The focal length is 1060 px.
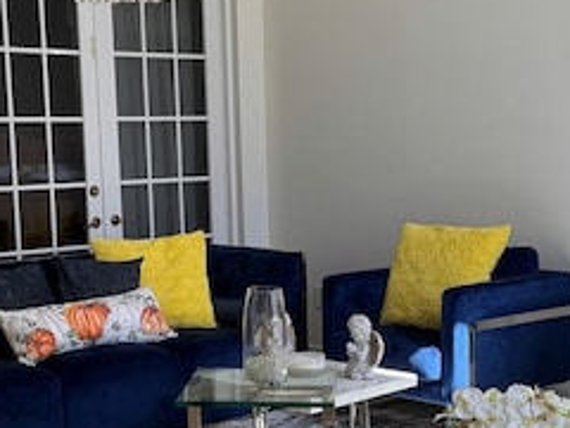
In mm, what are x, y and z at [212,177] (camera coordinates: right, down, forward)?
(-434, -218, 6302)

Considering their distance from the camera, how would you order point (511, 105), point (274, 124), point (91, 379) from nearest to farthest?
1. point (91, 379)
2. point (511, 105)
3. point (274, 124)

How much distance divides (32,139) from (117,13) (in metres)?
0.90

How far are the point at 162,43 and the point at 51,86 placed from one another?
81cm

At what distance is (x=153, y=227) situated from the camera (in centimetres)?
604

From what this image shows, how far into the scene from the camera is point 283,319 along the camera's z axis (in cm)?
333

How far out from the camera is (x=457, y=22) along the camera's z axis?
17.3ft

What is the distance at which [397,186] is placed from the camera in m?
5.61

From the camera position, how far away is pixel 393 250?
18.6 ft

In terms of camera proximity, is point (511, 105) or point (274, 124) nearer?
point (511, 105)

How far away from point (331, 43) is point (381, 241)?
1124mm

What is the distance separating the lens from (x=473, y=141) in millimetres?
5238

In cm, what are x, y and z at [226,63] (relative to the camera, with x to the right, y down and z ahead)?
(-35, -89, 628)

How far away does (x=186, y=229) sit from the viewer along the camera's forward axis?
622 centimetres

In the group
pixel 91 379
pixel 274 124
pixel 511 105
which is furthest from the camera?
pixel 274 124

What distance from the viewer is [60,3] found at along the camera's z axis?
5.54 m

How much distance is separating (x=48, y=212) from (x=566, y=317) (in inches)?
104

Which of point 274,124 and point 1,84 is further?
point 274,124

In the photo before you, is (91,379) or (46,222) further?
(46,222)

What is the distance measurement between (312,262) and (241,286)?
96 centimetres

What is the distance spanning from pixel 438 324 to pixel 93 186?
2069 millimetres

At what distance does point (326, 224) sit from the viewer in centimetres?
603

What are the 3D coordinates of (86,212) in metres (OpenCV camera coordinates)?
(-1.07, -0.01, 5.68)
